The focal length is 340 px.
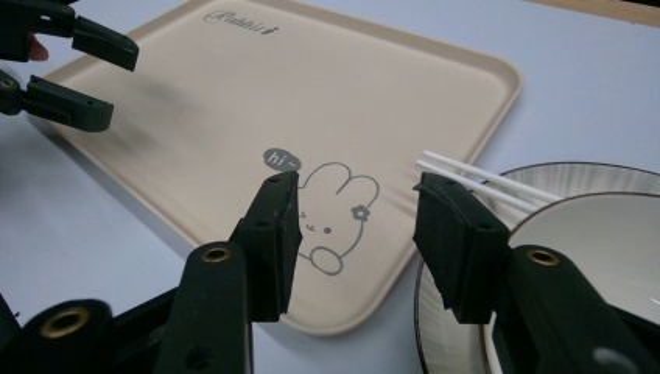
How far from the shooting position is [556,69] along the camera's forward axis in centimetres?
28.5

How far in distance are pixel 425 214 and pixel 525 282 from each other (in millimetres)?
36

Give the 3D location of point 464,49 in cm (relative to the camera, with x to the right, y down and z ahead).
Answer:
(11.7, -11.9, 29.2)

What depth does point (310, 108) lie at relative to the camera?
10.99 inches

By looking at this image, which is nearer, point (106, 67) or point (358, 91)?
point (358, 91)

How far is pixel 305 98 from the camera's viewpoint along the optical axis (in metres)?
0.287

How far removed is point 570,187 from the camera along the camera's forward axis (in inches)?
7.39

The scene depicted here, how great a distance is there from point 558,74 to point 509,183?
6.35 inches

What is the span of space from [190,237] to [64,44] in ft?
1.091

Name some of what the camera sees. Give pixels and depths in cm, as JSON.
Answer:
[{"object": "rabbit", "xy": [335, 211], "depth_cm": 21.4}, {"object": "white bowl", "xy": [598, 240], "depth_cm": 13.0}, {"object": "plate", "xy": [575, 176], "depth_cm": 18.6}]

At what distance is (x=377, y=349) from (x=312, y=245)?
6.7 centimetres

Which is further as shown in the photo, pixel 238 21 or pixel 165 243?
pixel 238 21

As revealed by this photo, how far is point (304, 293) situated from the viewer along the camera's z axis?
7.23 inches

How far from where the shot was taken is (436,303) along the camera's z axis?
15.6cm

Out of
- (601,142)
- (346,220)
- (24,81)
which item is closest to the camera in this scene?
(346,220)

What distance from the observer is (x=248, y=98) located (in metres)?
0.295

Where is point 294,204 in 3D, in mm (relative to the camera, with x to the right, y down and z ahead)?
(-10, 5, 95)

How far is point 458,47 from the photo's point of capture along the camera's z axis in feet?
0.966
